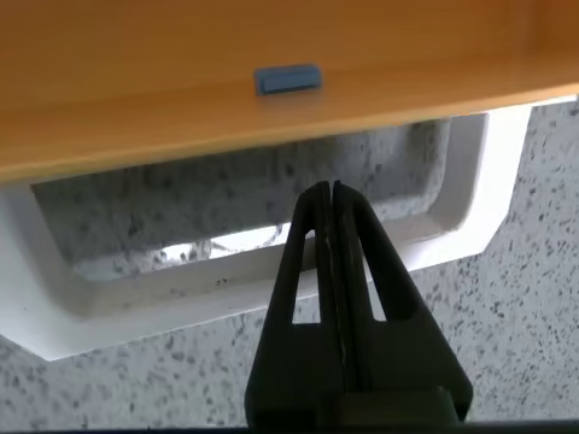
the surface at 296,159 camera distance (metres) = 0.13
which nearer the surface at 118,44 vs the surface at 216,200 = surface at 118,44
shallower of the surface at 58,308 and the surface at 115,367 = surface at 58,308
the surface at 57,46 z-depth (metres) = 0.10
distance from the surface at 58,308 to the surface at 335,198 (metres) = 0.08
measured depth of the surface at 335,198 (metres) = 0.11
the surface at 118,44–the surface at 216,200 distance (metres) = 0.05
